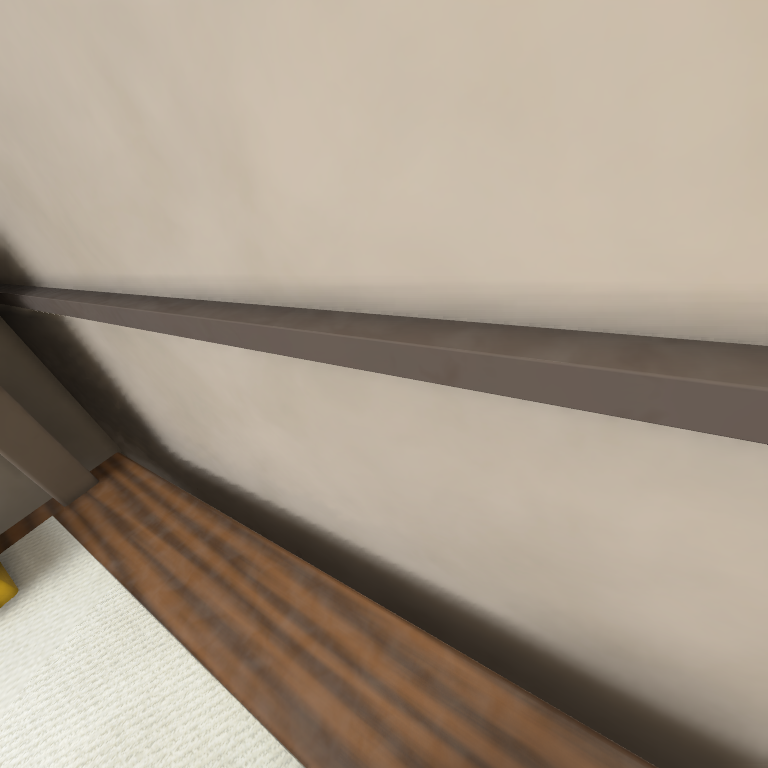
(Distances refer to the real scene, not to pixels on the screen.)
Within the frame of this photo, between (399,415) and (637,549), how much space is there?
0.300 m

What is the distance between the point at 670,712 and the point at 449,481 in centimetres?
53.0

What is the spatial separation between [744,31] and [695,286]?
0.396 feet

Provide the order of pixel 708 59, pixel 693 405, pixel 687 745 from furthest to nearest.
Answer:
1. pixel 687 745
2. pixel 693 405
3. pixel 708 59

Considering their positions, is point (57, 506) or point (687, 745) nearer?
point (687, 745)

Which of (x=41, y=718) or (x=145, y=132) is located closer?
(x=145, y=132)

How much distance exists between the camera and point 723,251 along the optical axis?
20.1cm

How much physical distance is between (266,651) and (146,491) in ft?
2.083

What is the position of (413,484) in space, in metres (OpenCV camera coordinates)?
(0.045, 0.155, 0.527)

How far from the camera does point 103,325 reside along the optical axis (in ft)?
2.661

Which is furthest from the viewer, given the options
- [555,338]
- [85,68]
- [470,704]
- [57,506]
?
[57,506]

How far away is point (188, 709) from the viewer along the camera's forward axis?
56.3 centimetres

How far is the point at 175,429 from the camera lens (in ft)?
3.370

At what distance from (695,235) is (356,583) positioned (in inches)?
43.06

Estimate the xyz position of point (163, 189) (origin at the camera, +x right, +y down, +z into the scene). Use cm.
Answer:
(-27.0, -23.8, 41.8)

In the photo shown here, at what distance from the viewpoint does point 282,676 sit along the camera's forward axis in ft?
1.900

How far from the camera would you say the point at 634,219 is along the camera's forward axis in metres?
0.213

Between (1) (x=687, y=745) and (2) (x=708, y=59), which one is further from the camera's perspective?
(1) (x=687, y=745)

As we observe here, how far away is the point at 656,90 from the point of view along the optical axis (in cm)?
17.8

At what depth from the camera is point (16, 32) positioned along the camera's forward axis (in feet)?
1.272

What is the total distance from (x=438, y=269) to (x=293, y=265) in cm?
17.5

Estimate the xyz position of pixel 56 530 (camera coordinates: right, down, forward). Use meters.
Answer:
(-0.891, 0.398, 0.930)

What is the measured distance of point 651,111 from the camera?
18.3 centimetres
